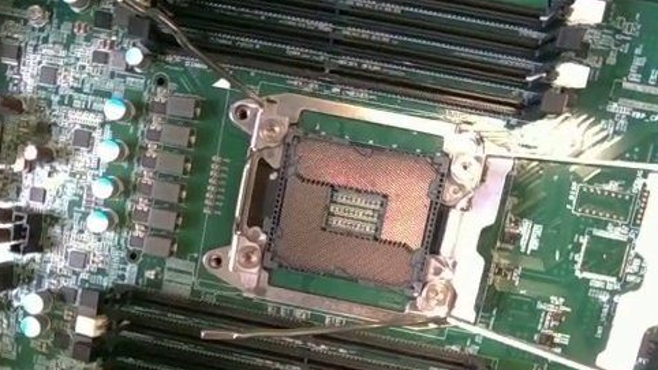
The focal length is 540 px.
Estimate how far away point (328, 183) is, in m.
0.20
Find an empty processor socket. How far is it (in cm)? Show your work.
Location: (344, 213)
Endpoints: (251, 196), (441, 227)
Size in pixels = sqrt((441 - 251)^2 + (227 - 196)^2) = 193 px
Physical size ≈ 7.1 cm
Distance from the camera = focal length * physical size / size in pixels = 540 * 7.1 / 193 = 19.9 cm
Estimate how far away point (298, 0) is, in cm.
19.1
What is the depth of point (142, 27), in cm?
17.8
